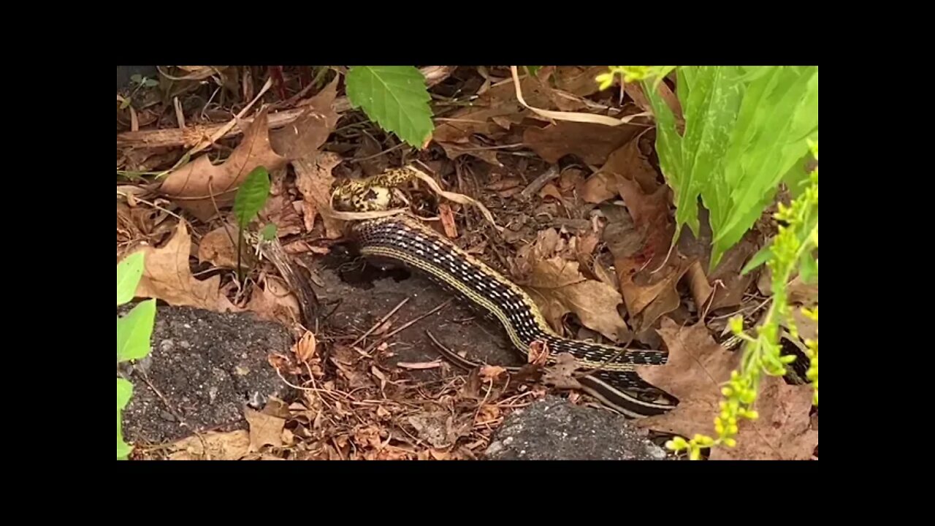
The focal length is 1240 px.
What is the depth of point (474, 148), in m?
0.96
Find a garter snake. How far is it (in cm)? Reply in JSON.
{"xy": [494, 295], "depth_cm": 93.0}
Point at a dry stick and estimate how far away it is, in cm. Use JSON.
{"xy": [234, 130], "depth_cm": 94.0}
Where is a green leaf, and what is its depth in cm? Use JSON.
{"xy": [393, 99], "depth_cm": 86.0}
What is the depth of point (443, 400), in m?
0.87
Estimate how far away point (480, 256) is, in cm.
95.7
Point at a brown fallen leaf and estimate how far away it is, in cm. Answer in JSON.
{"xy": [704, 399], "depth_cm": 81.7}
